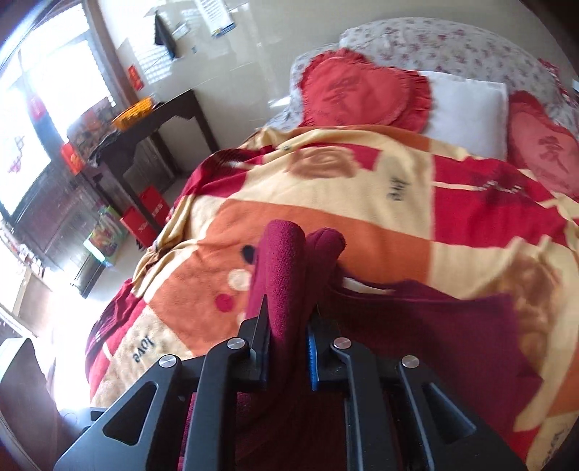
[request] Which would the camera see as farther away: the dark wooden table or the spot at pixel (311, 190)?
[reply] The dark wooden table
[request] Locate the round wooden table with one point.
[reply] Not found
